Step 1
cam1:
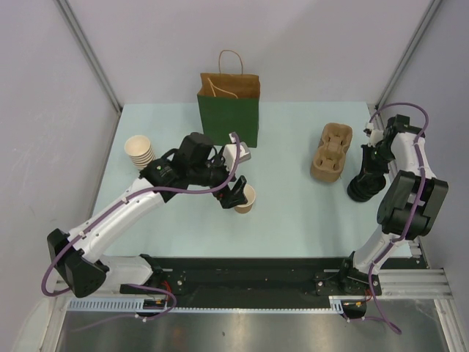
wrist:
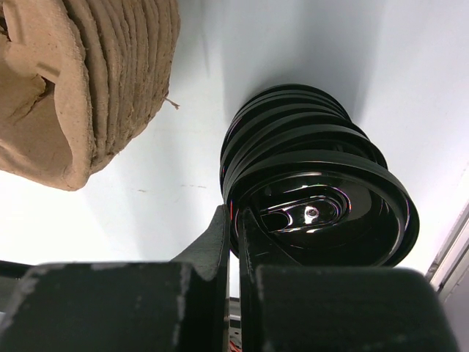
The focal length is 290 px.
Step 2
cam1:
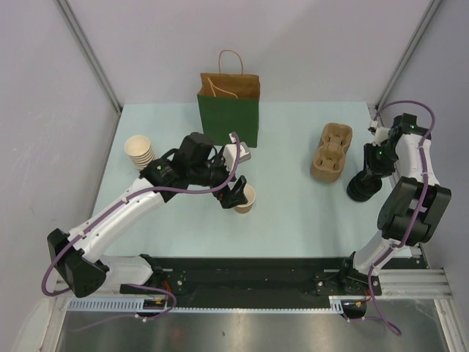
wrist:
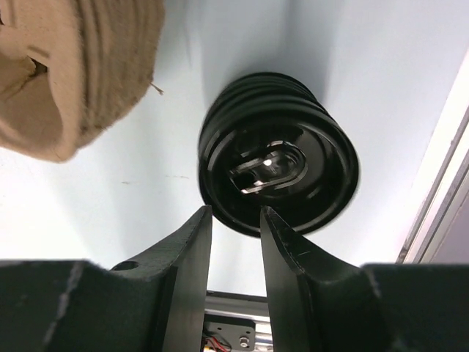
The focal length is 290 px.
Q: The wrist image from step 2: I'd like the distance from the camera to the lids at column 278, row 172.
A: It's about 175 mm away.
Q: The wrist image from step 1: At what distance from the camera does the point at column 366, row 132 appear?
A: The point at column 366, row 132 sits about 207 mm away.
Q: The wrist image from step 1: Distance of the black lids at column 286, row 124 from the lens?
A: It's 137 mm away.
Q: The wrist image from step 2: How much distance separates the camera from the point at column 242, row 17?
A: Close to 195 mm.
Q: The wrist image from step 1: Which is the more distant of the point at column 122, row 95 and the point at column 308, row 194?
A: The point at column 308, row 194 is farther.
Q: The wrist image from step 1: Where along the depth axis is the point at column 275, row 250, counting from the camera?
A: Roughly 87 mm from the viewpoint.
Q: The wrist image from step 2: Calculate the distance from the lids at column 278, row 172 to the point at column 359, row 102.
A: About 96 mm, straight-line.
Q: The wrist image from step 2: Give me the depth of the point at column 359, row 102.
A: 217 mm from the camera.
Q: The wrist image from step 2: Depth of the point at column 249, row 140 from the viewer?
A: Its depth is about 164 mm.
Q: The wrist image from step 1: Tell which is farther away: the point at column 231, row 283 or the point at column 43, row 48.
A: The point at column 43, row 48.
